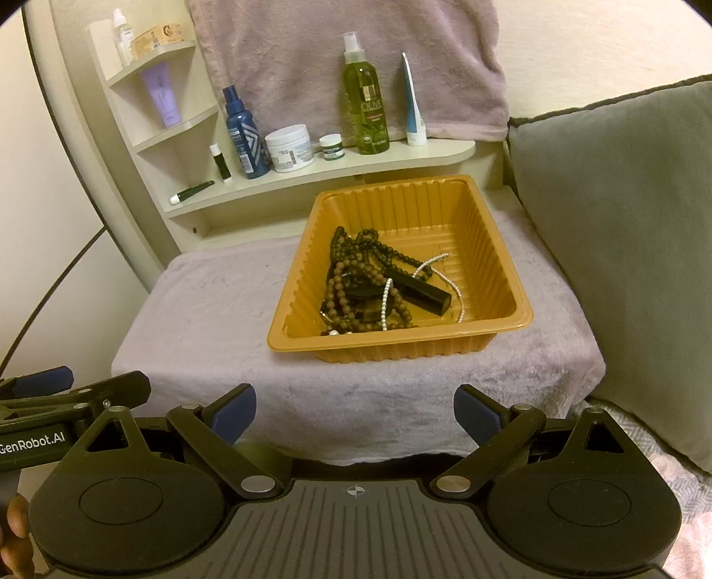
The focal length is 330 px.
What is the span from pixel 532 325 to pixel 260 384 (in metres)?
0.279

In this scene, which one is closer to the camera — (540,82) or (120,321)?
(540,82)

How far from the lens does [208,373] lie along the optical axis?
13.13 inches

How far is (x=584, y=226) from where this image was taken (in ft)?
0.904

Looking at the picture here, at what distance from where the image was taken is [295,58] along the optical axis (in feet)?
1.180

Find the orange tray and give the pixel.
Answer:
(400, 348)

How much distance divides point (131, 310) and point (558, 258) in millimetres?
787

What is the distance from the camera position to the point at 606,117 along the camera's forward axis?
231mm

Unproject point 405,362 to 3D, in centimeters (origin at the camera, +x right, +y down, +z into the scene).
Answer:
(4.3, 5.1, 29.7)

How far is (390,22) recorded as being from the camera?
0.318 m

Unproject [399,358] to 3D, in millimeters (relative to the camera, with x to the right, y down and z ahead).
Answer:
(38, 48, 297)

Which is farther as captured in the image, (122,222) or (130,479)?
(122,222)

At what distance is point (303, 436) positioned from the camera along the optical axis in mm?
364

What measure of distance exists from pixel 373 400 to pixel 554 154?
0.336 meters

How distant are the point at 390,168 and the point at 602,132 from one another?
0.267m

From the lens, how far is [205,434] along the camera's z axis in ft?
0.233

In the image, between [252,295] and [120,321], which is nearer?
[252,295]

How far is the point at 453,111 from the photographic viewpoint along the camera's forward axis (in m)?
0.404
